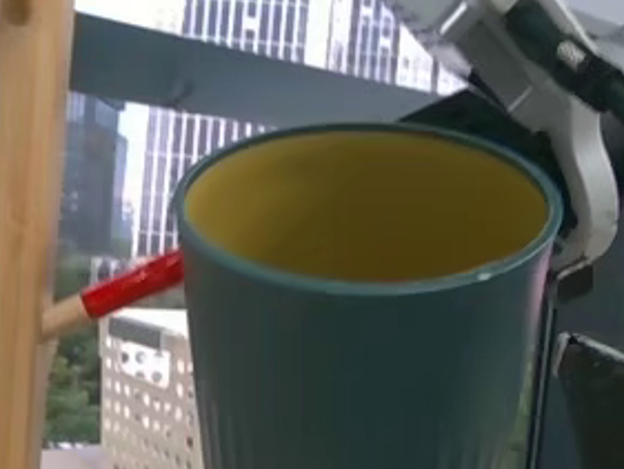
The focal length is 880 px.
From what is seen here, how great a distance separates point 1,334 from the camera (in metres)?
0.213

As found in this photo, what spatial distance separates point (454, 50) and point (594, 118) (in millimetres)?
47

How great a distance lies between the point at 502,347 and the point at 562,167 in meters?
0.085

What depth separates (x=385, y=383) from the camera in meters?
0.177

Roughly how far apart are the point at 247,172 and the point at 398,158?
0.037 meters

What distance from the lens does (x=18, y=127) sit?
0.705 feet

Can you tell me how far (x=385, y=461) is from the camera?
0.185m

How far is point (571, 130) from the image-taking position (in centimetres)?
24.7

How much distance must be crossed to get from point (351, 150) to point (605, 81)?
0.208 feet

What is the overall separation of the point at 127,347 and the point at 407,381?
0.466 m

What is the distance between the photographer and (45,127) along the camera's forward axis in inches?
8.57

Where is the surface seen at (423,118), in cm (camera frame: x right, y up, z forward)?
(3.2, 3.3, 26.8)

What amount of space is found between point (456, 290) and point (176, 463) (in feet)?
1.391

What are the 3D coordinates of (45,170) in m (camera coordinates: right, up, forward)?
(-0.067, 0.017, 0.217)

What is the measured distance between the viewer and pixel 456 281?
0.171 meters

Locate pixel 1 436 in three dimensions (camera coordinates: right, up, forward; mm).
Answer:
(-79, -51, 212)

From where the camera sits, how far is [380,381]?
0.578ft

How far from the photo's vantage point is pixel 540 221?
195 millimetres
